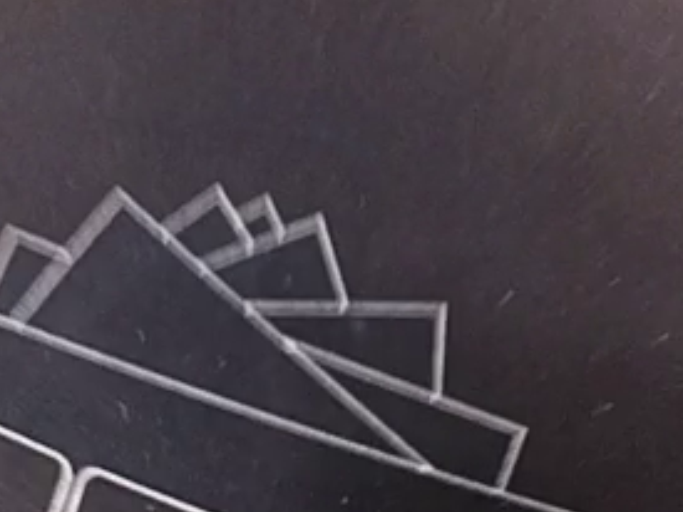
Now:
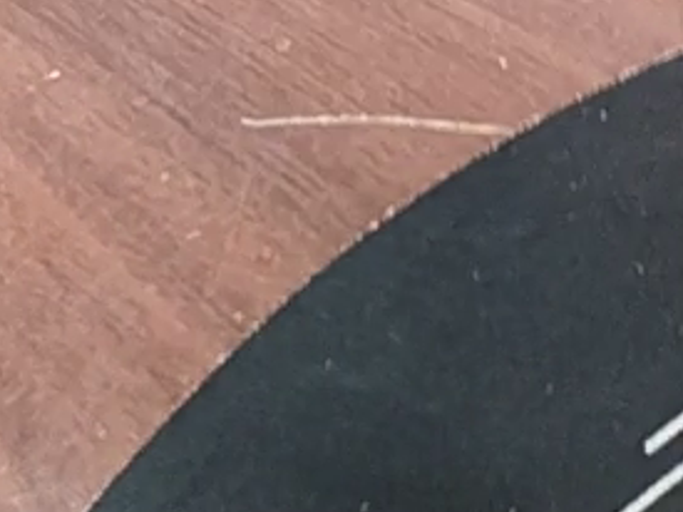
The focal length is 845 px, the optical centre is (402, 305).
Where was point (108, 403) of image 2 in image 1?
out of view
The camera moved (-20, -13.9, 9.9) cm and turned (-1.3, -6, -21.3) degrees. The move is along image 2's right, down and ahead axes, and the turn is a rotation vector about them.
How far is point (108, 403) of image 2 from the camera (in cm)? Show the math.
Same point in image 1: out of view, so can't triangulate
Depth: about 11.5 cm
